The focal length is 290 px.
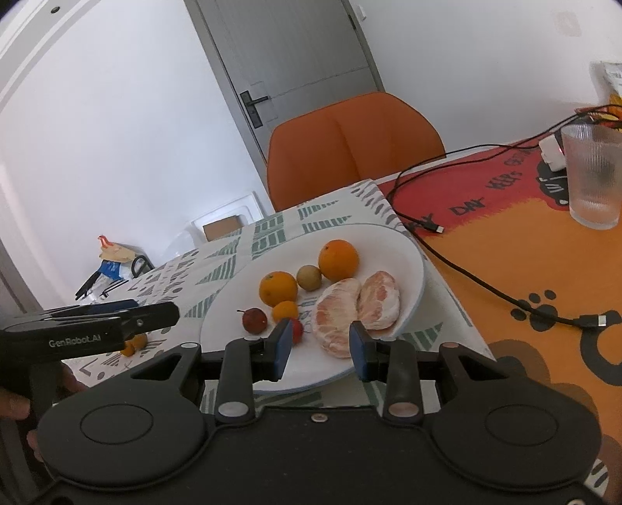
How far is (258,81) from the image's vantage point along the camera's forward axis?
4.643 ft

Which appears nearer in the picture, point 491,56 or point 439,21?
point 491,56

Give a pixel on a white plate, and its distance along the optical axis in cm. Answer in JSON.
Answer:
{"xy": [412, 268], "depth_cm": 21.9}

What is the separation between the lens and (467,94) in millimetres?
778

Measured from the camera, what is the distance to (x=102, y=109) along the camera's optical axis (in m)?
1.32

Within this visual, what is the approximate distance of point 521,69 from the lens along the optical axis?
18.66 inches

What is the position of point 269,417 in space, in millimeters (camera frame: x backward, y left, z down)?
(-54, 11, 34)

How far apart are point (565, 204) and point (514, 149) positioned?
0.814ft

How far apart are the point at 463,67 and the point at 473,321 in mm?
918

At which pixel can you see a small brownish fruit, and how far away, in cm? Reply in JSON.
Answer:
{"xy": [309, 277], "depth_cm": 28.5}

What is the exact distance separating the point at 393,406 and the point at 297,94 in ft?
5.66

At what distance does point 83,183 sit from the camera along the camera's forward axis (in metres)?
1.52

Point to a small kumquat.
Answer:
(285, 311)

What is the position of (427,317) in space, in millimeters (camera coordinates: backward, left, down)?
(-208, -82, 47)

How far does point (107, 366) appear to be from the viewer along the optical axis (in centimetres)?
31.5

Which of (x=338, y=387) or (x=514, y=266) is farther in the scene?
(x=514, y=266)

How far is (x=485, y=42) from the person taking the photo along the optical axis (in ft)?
1.78

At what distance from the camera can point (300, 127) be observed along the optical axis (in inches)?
29.24

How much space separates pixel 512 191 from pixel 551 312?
0.23 meters
